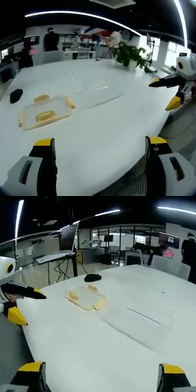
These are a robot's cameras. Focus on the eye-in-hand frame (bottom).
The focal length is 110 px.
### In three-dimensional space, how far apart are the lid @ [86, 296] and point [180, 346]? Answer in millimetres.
Roughly 381 mm in a straight line.

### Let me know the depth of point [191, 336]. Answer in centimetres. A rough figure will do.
Somewhere near 23 cm.

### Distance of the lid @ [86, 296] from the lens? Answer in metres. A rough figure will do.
Close to 0.45 m.

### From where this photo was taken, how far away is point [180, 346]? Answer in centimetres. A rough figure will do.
Somewhere near 20 cm.

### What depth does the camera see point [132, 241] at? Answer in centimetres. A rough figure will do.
Estimated at 495 cm.

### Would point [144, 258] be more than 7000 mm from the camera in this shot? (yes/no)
No

